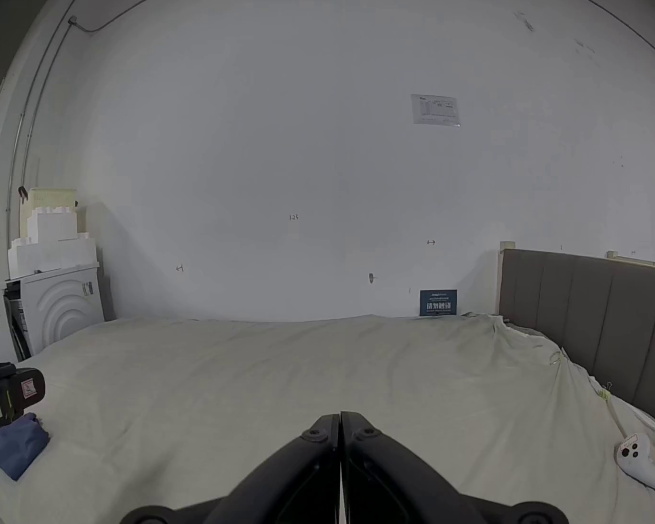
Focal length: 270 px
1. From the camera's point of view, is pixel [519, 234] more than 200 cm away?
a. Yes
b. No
b.
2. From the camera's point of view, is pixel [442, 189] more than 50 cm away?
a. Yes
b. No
a.
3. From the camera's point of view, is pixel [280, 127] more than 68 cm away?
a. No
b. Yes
b.
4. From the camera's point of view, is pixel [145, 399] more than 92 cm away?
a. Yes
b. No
b.
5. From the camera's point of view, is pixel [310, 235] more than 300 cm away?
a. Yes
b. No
b.
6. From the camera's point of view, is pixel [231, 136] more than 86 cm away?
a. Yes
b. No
a.
